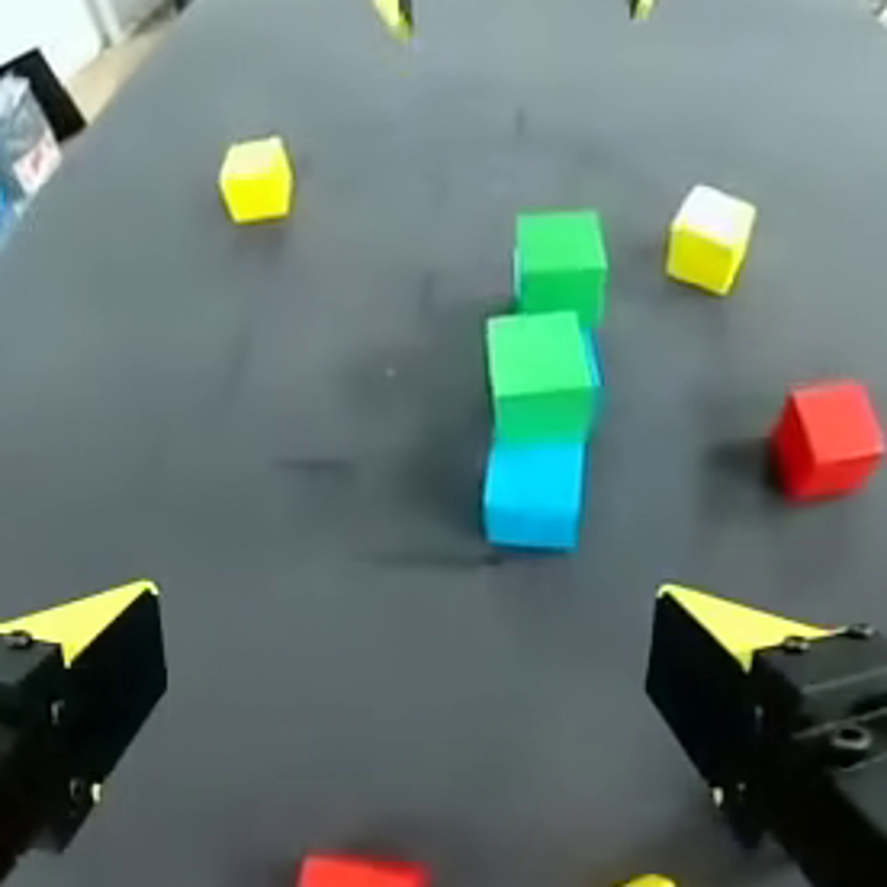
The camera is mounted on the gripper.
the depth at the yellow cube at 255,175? ~34.1 cm
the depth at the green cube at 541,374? ~19.7 cm
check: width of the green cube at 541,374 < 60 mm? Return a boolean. true
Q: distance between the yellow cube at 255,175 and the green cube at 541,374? ~21.1 cm
